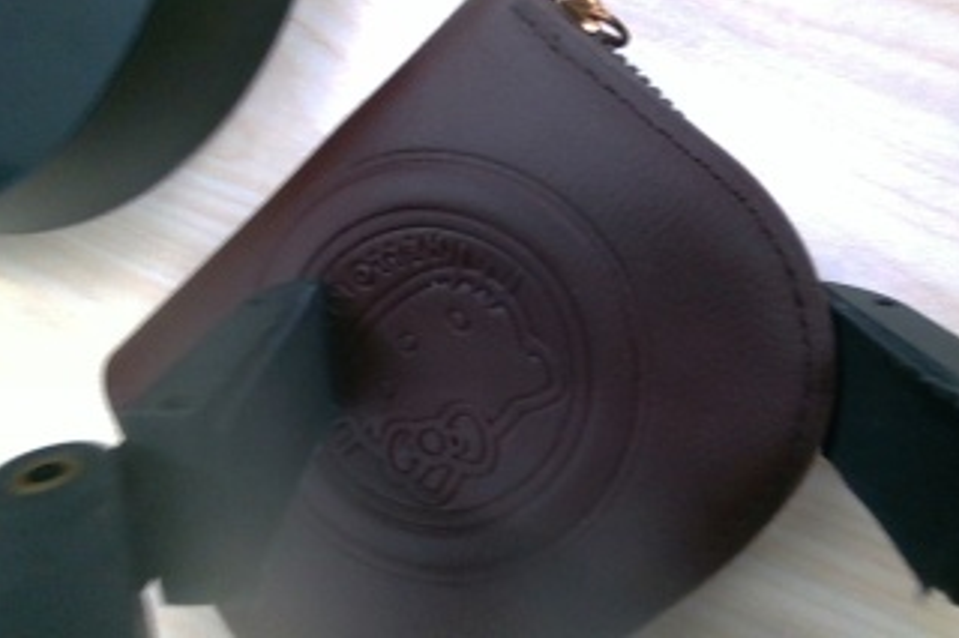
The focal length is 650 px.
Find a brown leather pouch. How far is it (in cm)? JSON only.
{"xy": [555, 259], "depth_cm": 8.8}
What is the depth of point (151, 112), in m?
0.112
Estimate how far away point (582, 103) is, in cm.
8.5
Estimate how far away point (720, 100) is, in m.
0.110
